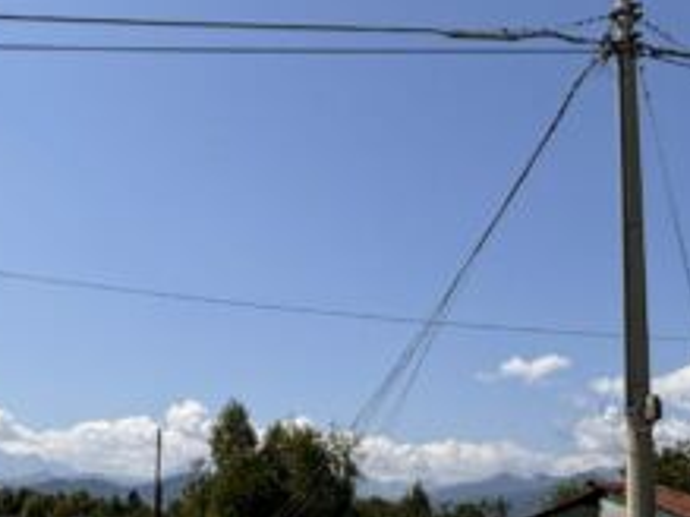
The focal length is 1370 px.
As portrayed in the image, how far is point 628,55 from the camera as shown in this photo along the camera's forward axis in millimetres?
10712

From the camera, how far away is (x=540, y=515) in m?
57.0

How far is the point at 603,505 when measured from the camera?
5277 cm

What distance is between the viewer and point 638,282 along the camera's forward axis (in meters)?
10.2

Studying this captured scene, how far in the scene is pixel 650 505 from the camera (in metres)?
9.59

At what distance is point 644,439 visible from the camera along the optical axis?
9983 mm

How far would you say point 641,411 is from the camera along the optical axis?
392 inches

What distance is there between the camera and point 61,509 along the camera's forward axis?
76769mm
